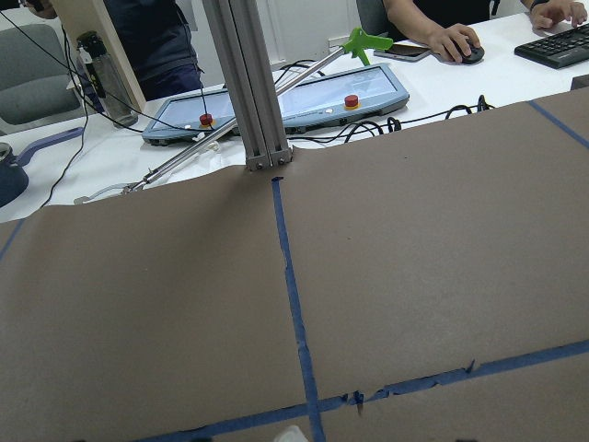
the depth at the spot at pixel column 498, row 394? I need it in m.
0.321

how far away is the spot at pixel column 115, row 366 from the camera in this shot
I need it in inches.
16.2

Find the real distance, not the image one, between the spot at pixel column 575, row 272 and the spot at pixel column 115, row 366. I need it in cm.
44.3

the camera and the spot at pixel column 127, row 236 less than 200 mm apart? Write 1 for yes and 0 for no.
0

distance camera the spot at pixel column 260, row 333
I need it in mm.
408

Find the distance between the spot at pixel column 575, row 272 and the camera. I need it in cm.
39.3

